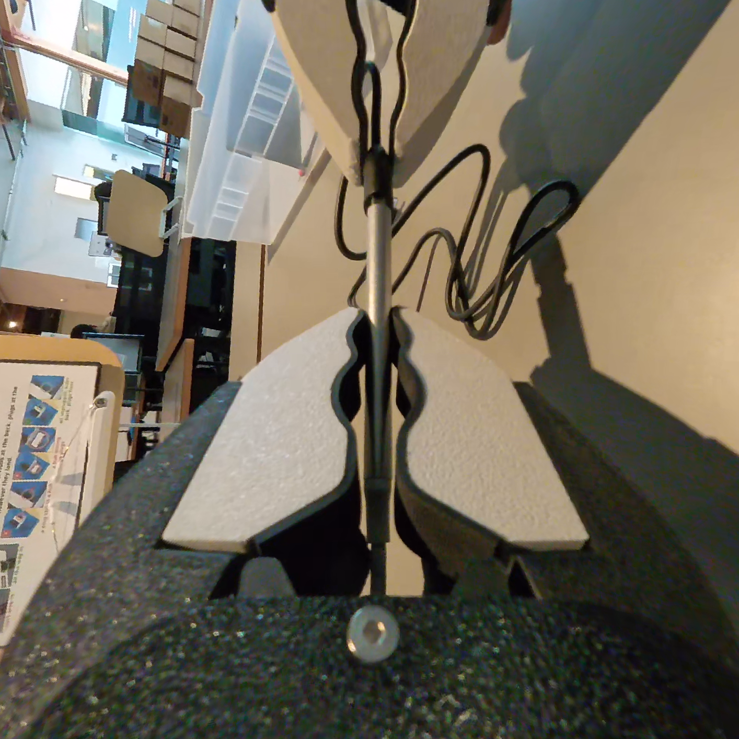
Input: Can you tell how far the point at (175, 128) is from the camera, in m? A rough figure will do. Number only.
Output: 2.37
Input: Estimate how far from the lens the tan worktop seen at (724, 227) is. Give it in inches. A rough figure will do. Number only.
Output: 5
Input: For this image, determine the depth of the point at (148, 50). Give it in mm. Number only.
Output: 2144
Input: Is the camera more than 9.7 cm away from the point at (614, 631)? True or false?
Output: False
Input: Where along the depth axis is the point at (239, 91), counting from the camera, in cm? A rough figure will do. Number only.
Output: 33
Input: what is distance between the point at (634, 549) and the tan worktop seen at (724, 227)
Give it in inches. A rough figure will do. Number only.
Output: 4
